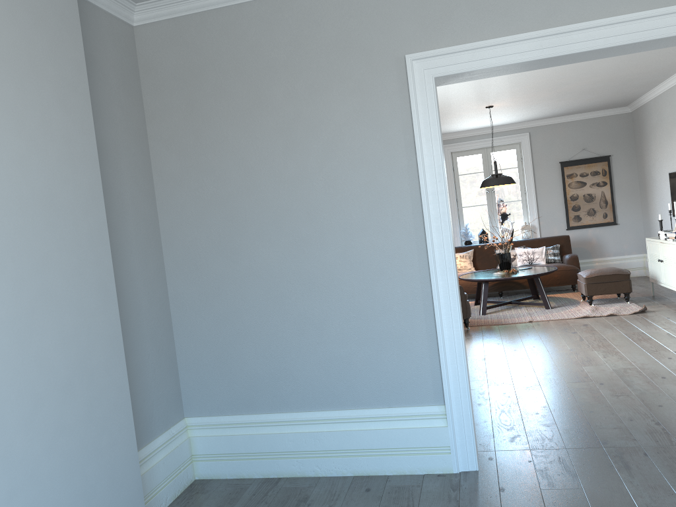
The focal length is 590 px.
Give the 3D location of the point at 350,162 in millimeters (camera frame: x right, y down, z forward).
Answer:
(66, -472, 3150)

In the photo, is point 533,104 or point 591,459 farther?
point 533,104

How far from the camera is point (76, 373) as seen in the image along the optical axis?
218 cm

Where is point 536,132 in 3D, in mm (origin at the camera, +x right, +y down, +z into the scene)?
(3301, -1953, 9741)

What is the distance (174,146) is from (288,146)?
686mm

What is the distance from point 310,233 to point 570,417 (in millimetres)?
2031

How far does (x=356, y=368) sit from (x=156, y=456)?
116 cm

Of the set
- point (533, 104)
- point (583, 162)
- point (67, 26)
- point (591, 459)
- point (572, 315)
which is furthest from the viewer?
point (583, 162)

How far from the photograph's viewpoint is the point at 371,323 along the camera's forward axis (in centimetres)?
318

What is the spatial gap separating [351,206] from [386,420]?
117 cm

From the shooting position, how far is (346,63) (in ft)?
10.2

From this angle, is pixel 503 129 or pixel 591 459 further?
pixel 503 129

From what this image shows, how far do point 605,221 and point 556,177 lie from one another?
3.47ft

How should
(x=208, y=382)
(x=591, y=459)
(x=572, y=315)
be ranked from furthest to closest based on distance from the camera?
(x=572, y=315) > (x=208, y=382) > (x=591, y=459)

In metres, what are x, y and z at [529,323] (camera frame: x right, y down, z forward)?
(2.21, 0.86, 6.76)

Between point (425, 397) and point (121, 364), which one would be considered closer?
point (121, 364)

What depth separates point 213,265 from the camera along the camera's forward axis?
11.0 feet

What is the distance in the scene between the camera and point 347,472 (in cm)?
322

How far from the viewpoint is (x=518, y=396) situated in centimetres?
421

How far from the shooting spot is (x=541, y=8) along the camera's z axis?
2.89 m

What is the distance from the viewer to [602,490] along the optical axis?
8.94ft

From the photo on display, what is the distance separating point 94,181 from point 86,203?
0.12m

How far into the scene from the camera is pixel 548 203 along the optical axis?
977 centimetres
